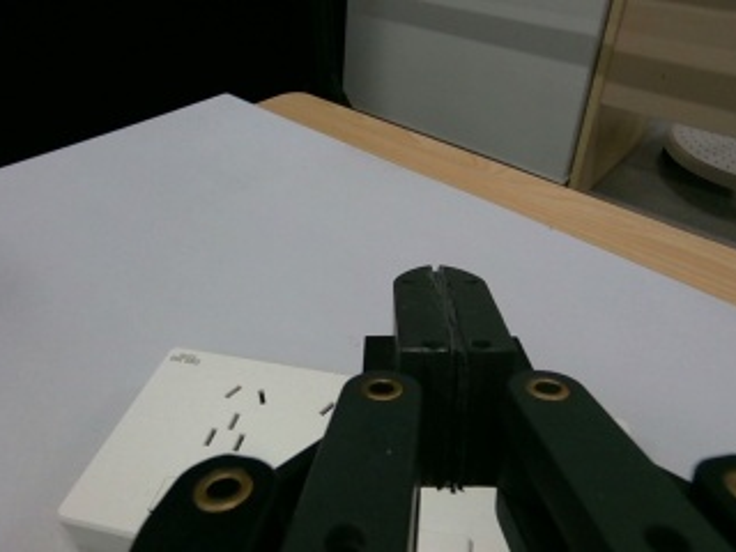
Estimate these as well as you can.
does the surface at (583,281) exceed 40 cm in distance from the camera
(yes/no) no
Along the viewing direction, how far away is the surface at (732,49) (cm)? About 106 cm from the camera.
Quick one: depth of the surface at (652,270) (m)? 0.35 m, roughly.
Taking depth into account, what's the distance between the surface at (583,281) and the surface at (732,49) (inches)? Approximately 44 in.
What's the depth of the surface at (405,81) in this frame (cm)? Looks like 158 cm.
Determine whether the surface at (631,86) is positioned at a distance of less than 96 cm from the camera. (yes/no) no
